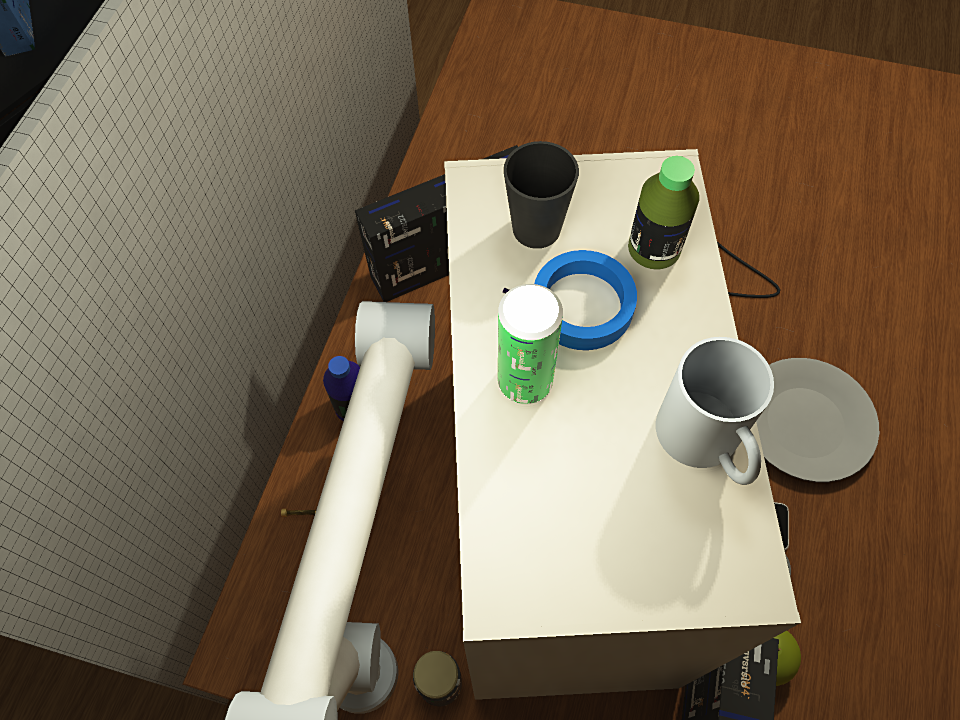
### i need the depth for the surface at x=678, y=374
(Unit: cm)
67.9 centimeters

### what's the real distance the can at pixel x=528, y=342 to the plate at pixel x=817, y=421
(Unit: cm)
81.7 centimeters

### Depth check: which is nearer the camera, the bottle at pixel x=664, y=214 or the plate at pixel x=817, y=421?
the bottle

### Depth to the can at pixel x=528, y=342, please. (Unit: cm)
67.3 centimeters

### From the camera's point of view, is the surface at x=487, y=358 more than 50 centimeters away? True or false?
true

